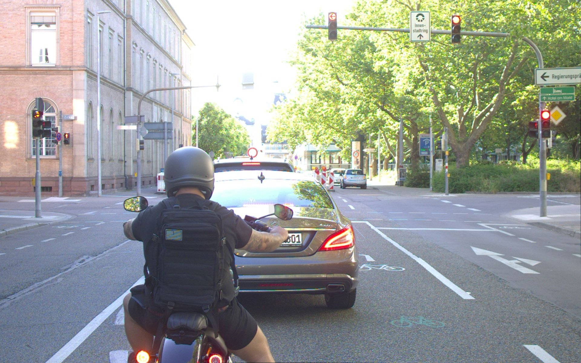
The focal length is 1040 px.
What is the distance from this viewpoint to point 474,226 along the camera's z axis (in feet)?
86.4

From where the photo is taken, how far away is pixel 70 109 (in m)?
48.4

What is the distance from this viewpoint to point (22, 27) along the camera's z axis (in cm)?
4833

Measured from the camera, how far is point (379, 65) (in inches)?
2714

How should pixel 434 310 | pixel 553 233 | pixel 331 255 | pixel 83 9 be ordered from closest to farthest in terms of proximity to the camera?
1. pixel 331 255
2. pixel 434 310
3. pixel 553 233
4. pixel 83 9

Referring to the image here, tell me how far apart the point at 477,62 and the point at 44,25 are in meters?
20.7

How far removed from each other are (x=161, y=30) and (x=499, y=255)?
5605cm

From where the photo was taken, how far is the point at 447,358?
817 cm

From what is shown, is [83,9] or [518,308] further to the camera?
[83,9]

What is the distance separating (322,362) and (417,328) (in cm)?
181

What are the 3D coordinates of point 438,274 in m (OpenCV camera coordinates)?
(2.09, 1.34, 14.53)

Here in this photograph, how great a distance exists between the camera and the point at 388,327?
31.9 ft

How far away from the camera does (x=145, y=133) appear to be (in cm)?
6345

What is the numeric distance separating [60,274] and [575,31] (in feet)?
129

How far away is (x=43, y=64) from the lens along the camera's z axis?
48527mm

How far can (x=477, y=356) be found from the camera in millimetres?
8338

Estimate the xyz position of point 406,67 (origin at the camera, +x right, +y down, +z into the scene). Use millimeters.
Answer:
(6928, -6428, 60906)

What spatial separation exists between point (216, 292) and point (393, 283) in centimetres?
849

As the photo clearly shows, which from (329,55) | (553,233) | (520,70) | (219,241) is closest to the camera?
(219,241)

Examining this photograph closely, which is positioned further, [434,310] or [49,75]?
[49,75]

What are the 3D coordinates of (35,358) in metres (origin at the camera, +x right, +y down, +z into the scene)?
(-2.05, 1.45, 8.38)

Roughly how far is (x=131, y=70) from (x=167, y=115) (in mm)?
14073

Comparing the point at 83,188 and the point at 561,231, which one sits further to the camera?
the point at 83,188
